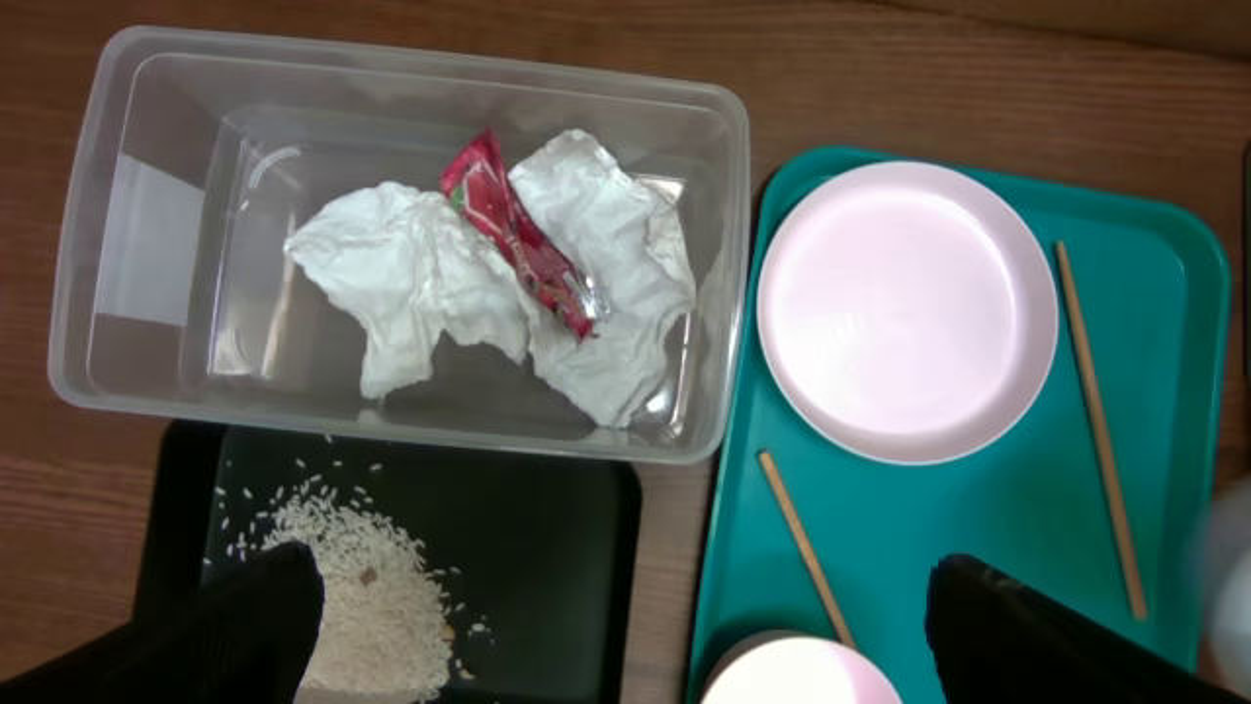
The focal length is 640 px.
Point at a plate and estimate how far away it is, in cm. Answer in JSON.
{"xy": [909, 315], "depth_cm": 40.8}
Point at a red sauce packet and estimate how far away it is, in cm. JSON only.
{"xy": [475, 186], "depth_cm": 36.4}
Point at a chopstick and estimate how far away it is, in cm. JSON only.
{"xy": [1062, 253], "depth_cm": 41.2}
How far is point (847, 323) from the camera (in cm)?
40.6
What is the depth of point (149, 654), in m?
0.062
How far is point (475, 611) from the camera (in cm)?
38.7
